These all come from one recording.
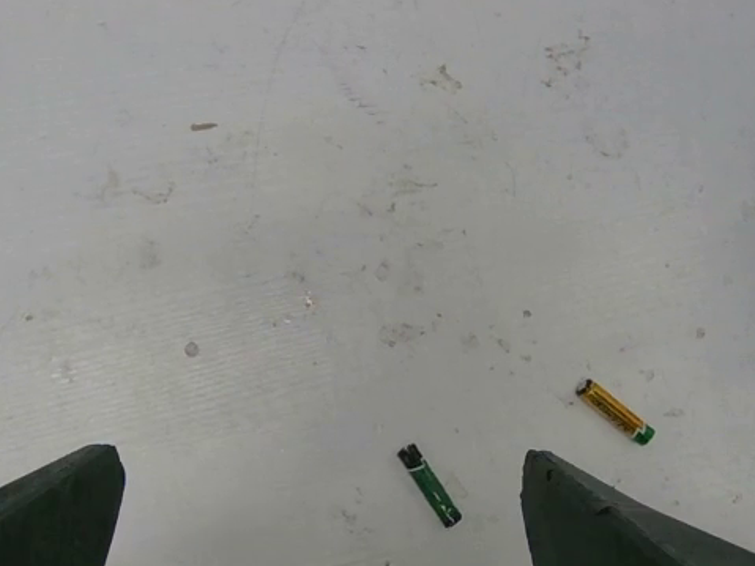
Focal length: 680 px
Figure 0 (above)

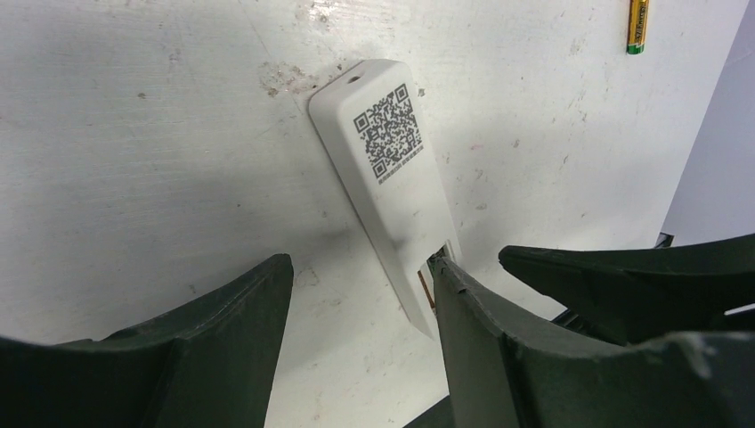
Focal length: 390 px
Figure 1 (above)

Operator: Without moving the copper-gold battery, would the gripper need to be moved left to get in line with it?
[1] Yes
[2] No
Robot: [2] No
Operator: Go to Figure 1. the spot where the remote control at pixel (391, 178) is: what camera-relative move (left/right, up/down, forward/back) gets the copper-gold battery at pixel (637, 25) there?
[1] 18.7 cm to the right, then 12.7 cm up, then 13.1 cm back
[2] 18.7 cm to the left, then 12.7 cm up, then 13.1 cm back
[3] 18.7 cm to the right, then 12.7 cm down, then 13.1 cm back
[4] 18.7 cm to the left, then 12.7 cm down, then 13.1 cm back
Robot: [4] 18.7 cm to the left, then 12.7 cm down, then 13.1 cm back
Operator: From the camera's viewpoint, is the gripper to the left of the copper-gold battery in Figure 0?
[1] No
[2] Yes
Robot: [2] Yes
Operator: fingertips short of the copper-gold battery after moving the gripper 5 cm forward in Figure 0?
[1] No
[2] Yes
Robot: [2] Yes
